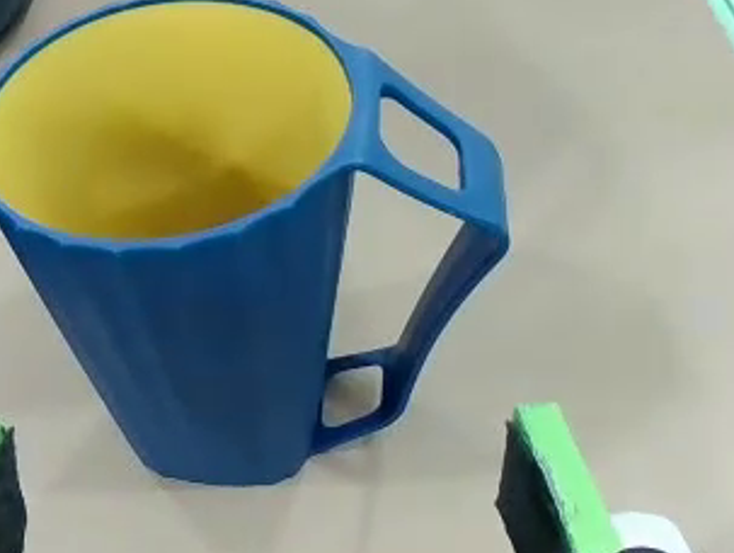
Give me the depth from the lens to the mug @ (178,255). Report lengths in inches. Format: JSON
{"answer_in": 5.7}
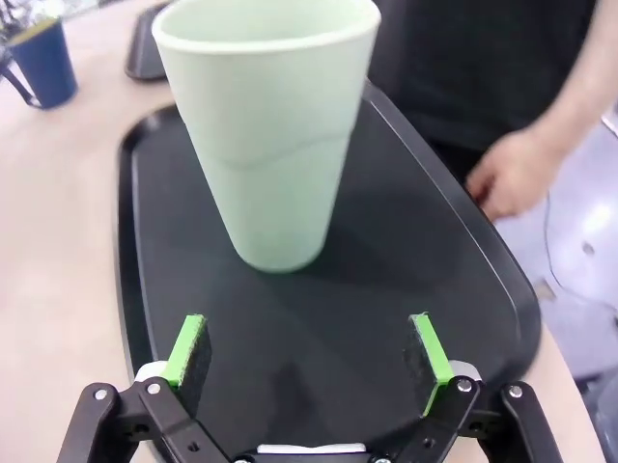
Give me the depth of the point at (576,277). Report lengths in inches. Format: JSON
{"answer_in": 42.8}
